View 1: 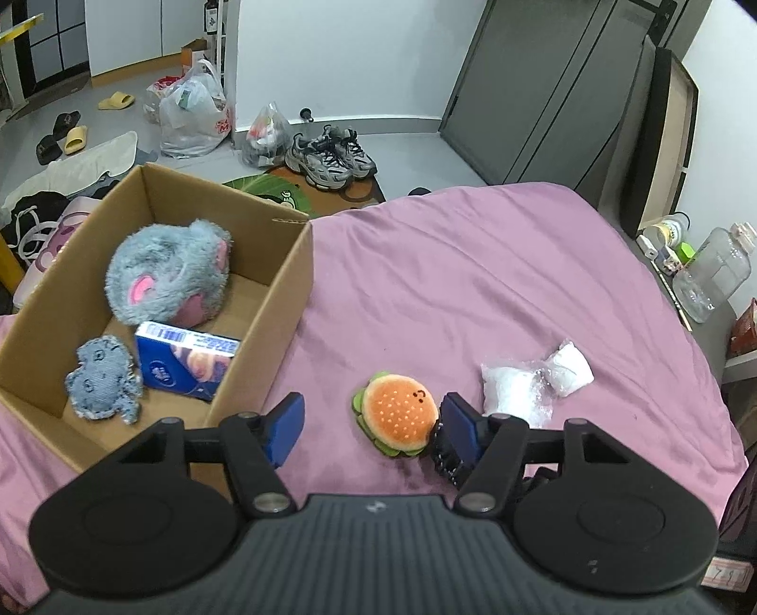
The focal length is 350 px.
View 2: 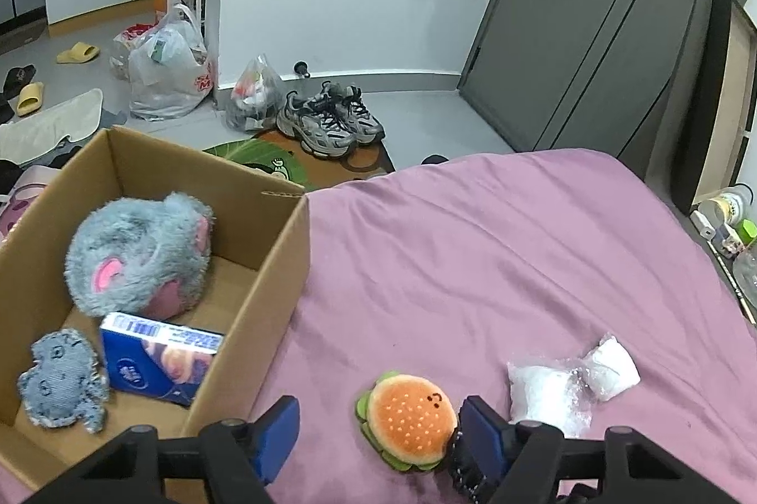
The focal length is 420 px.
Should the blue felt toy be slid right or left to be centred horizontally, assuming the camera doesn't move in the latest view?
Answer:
right
